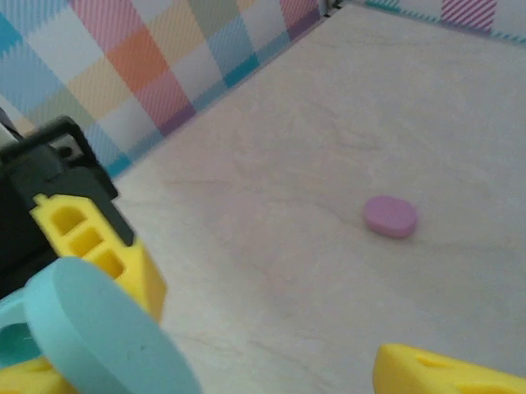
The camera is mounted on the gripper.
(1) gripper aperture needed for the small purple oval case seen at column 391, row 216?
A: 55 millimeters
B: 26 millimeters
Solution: A
